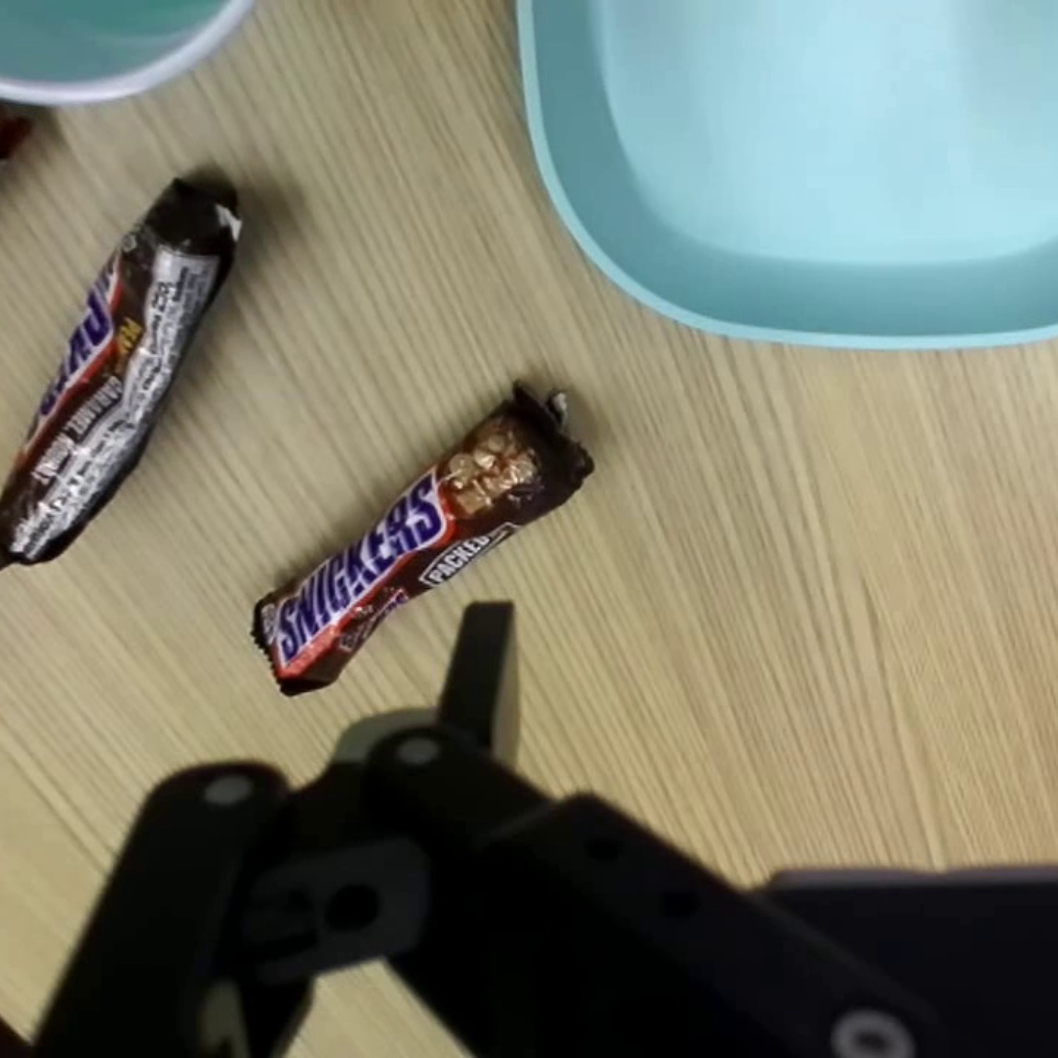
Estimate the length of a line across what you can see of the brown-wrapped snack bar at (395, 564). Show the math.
Actual size ≈ 12.1 cm
Edge pixels: (271, 668), (563, 426)
Size in pixels = √((563 − 271)² + (668 − 426)²) = 379 px
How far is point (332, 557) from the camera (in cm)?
33.1
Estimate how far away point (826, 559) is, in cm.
35.1
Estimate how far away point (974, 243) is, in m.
0.299
